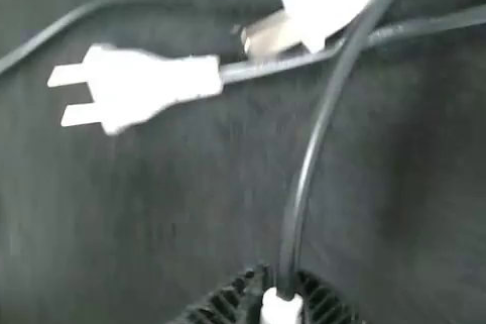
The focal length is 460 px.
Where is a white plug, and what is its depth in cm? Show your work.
Location: (134, 84)
Edge pixels: (123, 49), (150, 117)
Apparent span = √((150 − 123)² + (117 − 49)²) = 73 px
Actual span ≈ 2.3 cm
Distance = focal length × actual span ÷ apparent span = 460 × 2.3 ÷ 73 = 14.5 cm
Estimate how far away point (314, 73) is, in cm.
14.6
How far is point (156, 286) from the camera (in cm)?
18.8
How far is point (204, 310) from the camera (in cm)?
10.8
